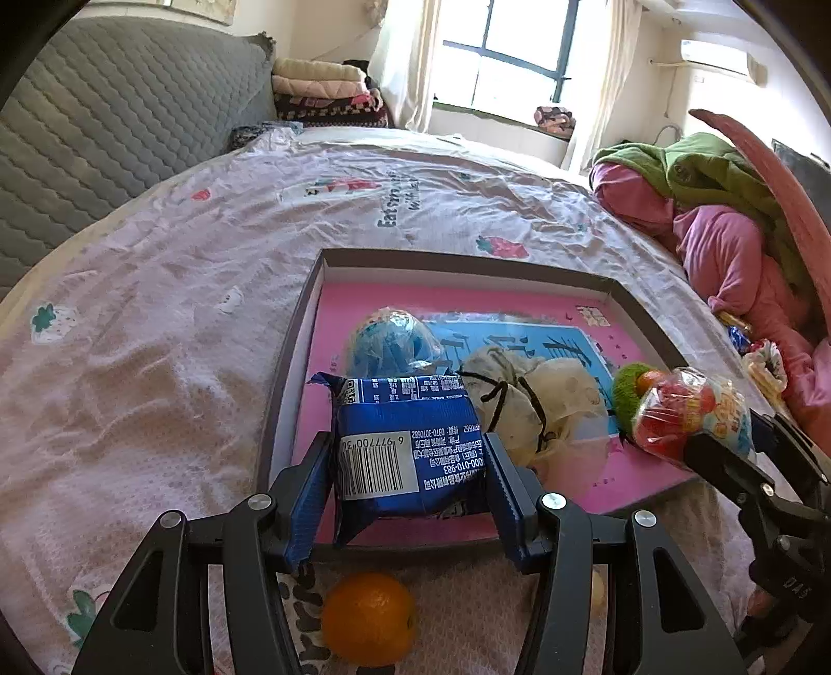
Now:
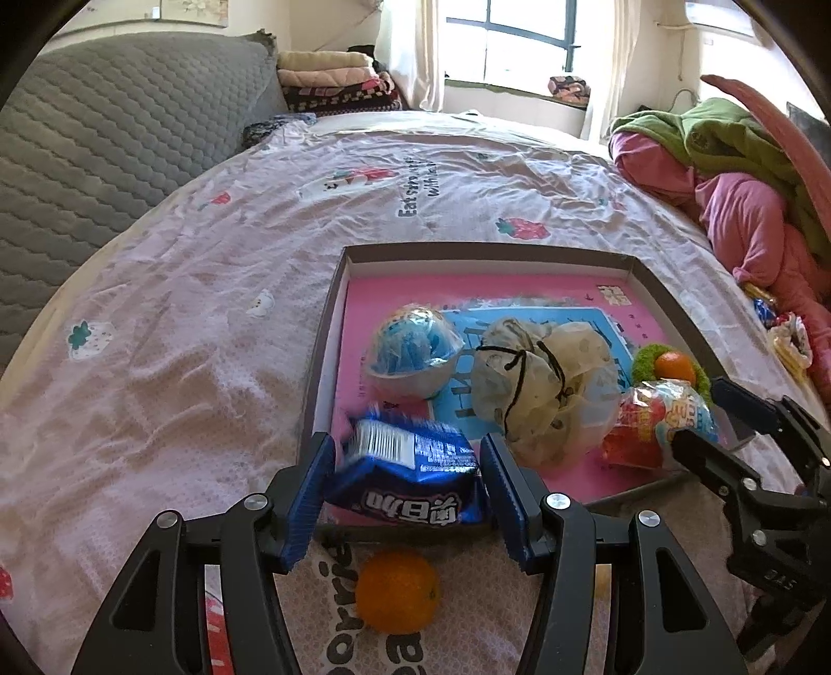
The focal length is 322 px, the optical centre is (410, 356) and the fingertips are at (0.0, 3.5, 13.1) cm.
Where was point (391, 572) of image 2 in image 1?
[362, 596]
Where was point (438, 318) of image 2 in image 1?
[419, 321]
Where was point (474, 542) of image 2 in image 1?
[453, 565]
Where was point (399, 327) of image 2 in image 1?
[378, 328]
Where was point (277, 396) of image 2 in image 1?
[238, 398]
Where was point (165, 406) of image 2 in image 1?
[121, 399]
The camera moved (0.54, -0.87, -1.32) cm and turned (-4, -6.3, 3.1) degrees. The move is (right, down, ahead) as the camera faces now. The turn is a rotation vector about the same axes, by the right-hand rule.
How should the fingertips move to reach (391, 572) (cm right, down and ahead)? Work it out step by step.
Match in image 1: (362, 596)
Lens distortion: too large to triangulate
Depth by eye ≈ 10.6 cm
Right of the camera ≈ -0.7 cm
Down from the camera ≈ 8.5 cm
Offset = (right, down, depth) - fingertips = (-0.7, 8.5, 10.6) - (0.0, 3.5, 13.1) = (-0.7, 5.0, -2.5) cm
Is that point where the fingertips would close? no
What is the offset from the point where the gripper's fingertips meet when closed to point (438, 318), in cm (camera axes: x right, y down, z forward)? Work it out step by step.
Match in image 1: (419, 321)
Lens distortion: small
Corrected for the turn = (419, 321) rotated by (4, 6.3, -3.1) degrees = (452, 296)
Shift in y = 296 - 318 = -22 px
Pixels from centre = 296 - 356 = -60 px
Depth = (focal length · move down - pixels from centre · move ahead) / shift = (322 · (-0.87) - (-60) · (-1.32)) / (-22) = (-280.14 - 79.2) / (-22) = -359.34 / (-22) = 16.3 cm
Right of the camera = (x - centre x) · depth / focal length = (438 - 410) · 16.3 / 322 = 1.4 cm
Down from the camera = (y - centre y) · depth / focal length = (318 - 356) · 16.3 / 322 = -1.9 cm
Offset = (right, down, depth) - fingertips = (1.4, -1.9, 16.3) - (0.0, 3.5, 13.1) = (1.4, -5.4, 3.2) cm
Is that point where the fingertips would close? no
